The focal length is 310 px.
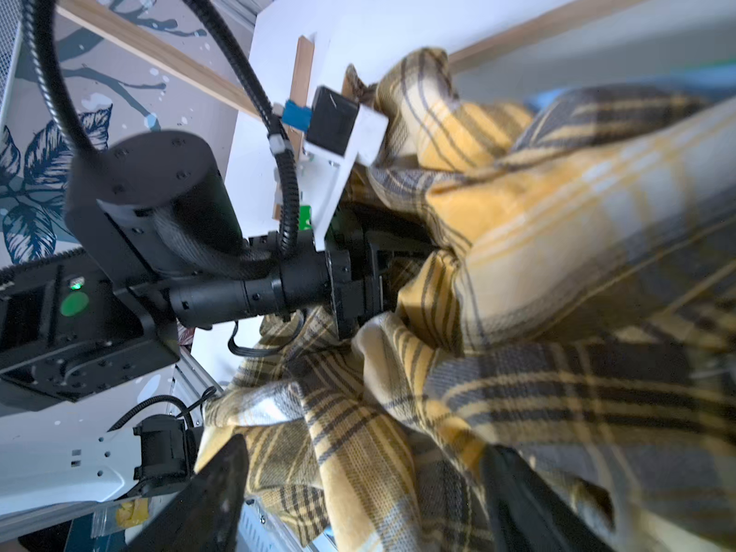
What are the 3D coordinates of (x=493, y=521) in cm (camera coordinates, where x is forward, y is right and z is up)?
(8.2, 3.3, -5.9)

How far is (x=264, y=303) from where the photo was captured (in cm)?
20.9

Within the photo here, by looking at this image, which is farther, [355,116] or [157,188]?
[355,116]

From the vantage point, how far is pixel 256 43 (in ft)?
2.11

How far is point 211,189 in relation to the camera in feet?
0.52

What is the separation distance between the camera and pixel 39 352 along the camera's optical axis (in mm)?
165

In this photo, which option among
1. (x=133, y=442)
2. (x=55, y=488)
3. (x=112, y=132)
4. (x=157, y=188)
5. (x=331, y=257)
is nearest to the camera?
(x=157, y=188)

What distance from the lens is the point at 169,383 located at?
0.72 metres

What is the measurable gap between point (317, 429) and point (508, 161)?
147 millimetres

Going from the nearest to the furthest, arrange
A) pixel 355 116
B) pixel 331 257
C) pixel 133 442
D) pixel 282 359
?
1. pixel 355 116
2. pixel 331 257
3. pixel 282 359
4. pixel 133 442

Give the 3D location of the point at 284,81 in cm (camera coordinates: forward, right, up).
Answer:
(54.2, -14.8, 32.1)

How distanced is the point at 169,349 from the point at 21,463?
0.27 meters

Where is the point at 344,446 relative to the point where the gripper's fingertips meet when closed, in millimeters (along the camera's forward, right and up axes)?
(62, -11, -31)

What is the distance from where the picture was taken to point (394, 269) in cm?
22.6

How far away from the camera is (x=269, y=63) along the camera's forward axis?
0.59 m

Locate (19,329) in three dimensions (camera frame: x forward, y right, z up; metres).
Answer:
(0.169, -0.195, -0.028)

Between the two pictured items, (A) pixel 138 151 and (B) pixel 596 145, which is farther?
(A) pixel 138 151

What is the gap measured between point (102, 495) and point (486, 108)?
1.669 feet

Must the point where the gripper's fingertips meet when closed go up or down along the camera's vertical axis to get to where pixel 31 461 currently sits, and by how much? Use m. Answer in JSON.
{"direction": "down", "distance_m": 0.123}

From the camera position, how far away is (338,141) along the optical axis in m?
0.18

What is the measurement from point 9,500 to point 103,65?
0.63m

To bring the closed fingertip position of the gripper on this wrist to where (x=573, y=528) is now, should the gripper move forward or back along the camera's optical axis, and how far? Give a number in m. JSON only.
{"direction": "back", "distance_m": 0.037}

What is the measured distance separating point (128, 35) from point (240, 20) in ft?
1.51

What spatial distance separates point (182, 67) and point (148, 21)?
14.89 inches

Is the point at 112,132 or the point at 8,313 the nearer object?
the point at 8,313

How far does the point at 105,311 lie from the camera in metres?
0.18

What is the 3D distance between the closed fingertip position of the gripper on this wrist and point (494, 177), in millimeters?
95
